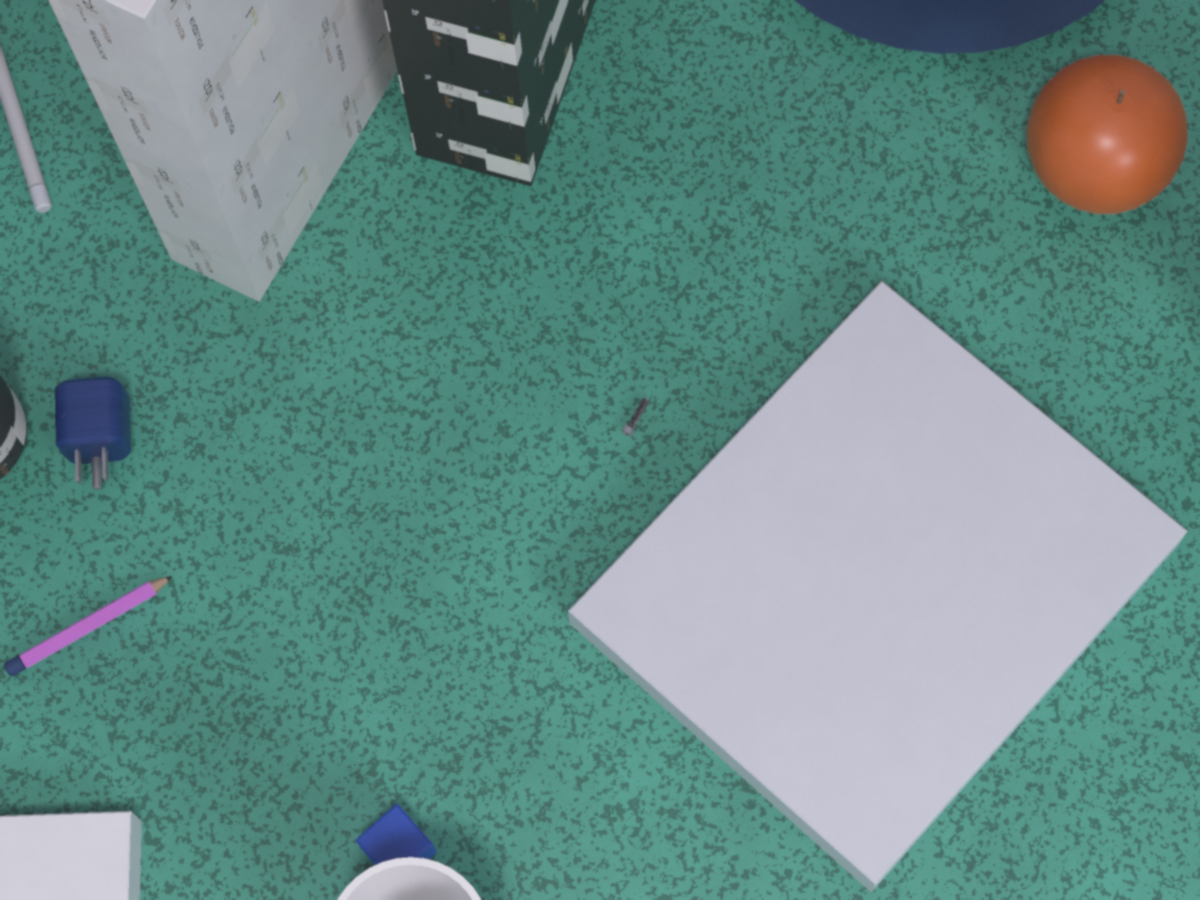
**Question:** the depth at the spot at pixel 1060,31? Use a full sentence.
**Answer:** In this image, the depth of the spot at pixel 1060,31 is roughly 1.279 metres.

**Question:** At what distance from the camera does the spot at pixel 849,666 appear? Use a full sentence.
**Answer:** The range from the camera to the spot at pixel 849,666 is 1.153 metres.

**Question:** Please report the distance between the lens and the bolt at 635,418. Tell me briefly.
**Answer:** The scene depth at the bolt at 635,418 is 1.214 metres.

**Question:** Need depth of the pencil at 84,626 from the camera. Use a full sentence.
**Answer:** The picture puts the pencil at 84,626 at a depth of 1.186 metres.

